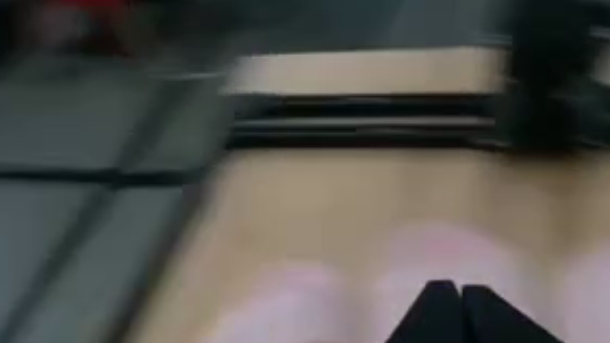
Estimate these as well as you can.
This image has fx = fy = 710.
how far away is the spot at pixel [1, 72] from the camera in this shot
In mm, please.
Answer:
about 3208 mm
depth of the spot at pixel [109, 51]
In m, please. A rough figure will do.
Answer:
about 3.11 m
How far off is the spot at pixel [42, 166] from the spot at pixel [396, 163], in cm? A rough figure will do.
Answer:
about 211 cm
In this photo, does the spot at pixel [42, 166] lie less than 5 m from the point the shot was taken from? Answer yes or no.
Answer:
yes
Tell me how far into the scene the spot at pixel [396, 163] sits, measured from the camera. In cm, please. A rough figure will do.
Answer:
about 76 cm
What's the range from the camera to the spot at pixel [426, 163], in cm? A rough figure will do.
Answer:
about 75 cm
